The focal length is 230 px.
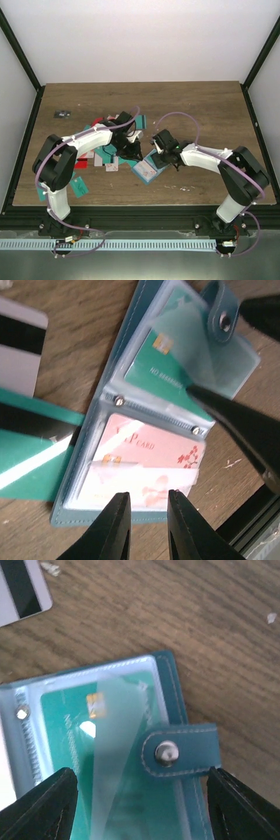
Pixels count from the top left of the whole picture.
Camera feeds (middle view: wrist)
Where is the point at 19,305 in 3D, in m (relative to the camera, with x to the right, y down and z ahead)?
(-0.051, -0.049, 0.098)

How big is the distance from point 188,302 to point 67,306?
59 mm

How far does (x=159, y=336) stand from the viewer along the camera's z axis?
120 mm

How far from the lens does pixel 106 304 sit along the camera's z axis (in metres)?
0.117

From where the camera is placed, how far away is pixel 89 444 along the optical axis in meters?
0.124

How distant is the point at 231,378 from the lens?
156 millimetres

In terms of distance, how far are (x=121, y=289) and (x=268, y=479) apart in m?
0.129

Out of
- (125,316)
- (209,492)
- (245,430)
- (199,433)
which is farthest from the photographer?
(209,492)

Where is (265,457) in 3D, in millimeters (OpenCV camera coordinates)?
(51, 15, 90)

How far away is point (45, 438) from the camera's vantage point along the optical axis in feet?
0.396

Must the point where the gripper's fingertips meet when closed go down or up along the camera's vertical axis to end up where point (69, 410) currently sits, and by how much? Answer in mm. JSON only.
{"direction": "up", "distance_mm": 40}

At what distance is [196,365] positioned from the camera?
138 millimetres

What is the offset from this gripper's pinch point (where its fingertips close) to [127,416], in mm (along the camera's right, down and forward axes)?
(-11, -37, 35)

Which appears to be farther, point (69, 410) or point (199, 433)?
point (199, 433)

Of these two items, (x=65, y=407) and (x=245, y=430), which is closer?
(x=245, y=430)

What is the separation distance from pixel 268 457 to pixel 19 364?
0.114m

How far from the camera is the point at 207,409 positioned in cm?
12.4

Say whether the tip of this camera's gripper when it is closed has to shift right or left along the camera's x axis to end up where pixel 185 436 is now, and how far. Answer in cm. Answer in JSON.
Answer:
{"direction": "right", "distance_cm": 2.7}

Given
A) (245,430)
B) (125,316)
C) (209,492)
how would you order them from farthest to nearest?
(209,492) > (125,316) > (245,430)

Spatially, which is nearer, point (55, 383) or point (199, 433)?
point (55, 383)

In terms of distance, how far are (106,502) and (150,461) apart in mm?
38

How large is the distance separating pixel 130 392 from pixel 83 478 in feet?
0.184

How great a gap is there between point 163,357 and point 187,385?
0.028 m

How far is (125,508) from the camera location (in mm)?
80

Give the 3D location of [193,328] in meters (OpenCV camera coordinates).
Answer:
(0.029, -0.050, 0.123)

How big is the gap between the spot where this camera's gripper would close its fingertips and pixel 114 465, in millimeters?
46

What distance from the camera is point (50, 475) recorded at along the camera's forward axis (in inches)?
5.08
